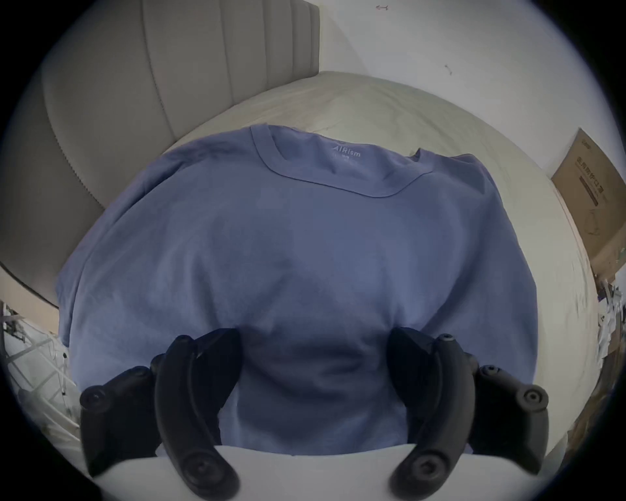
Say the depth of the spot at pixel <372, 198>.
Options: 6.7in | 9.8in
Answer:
6.7in
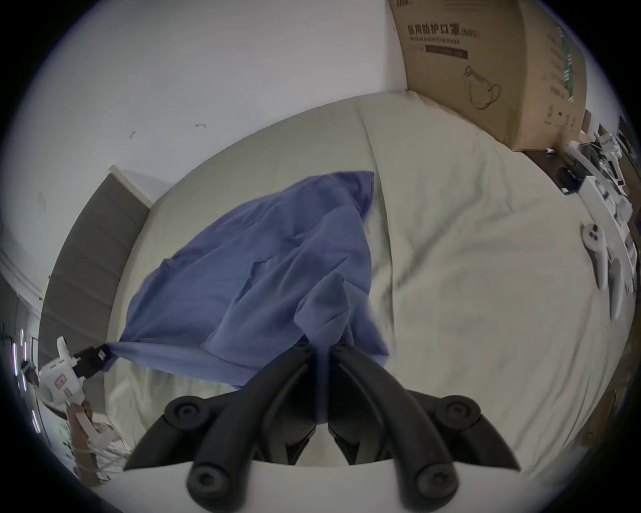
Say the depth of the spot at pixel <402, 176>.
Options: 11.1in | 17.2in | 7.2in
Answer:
11.1in
